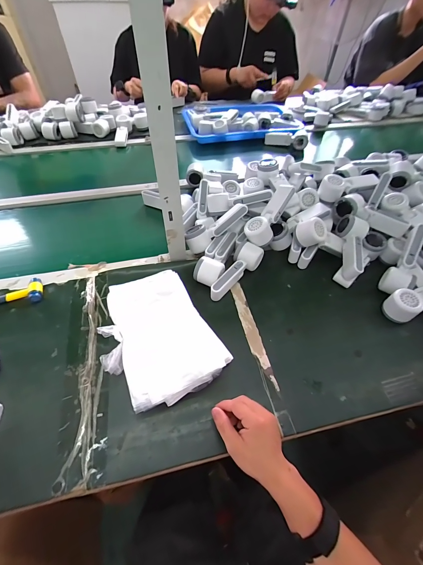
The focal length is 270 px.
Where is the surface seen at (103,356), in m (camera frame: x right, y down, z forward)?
(-0.200, 0.136, 0.491)

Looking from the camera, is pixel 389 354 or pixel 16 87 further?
pixel 16 87

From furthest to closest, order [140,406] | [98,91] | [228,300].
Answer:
[98,91] > [228,300] > [140,406]

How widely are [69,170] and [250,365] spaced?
243.0 centimetres

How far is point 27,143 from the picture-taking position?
3.391 feet

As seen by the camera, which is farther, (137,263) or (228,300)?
(137,263)

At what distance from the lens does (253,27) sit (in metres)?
1.406

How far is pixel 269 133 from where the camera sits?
1062 millimetres

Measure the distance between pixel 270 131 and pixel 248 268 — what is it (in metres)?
0.735

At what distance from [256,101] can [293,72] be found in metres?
0.423

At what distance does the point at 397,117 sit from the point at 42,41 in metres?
2.400

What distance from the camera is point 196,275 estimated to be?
0.579 metres

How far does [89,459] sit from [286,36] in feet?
6.455

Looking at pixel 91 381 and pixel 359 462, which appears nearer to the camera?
pixel 91 381

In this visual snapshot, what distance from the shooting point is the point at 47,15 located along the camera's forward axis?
1830 mm

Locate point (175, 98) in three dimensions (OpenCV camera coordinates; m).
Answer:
(-0.174, -0.884, 1.280)

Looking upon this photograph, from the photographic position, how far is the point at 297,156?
1080 mm

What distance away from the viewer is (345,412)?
44.0cm

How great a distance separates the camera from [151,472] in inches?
15.78

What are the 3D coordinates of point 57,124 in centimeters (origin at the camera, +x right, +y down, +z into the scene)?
(-59.8, -61.0, 103.0)

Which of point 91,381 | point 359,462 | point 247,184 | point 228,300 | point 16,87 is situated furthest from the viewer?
point 16,87

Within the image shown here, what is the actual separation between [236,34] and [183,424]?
1.700 meters

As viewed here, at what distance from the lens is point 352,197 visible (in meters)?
0.666
